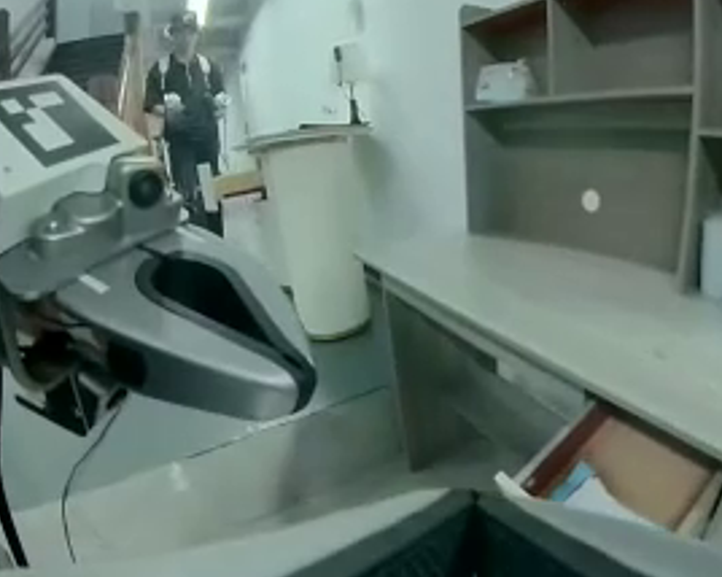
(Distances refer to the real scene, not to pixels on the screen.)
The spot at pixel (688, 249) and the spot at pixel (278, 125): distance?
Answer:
~3.42 metres
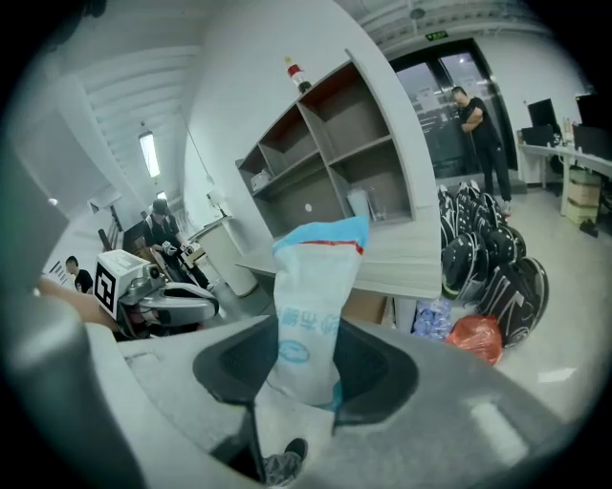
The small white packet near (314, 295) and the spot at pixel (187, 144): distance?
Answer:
~2.69 metres
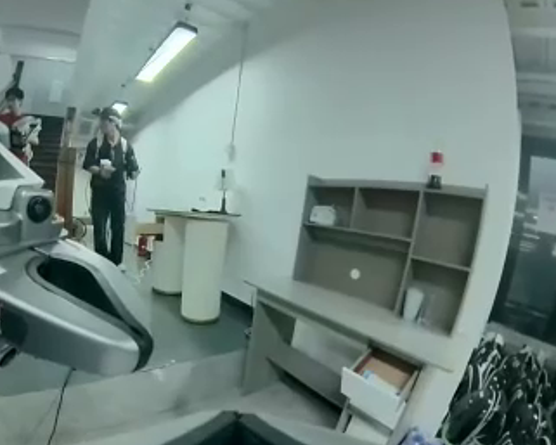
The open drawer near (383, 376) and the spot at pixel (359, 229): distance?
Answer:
~0.74 metres
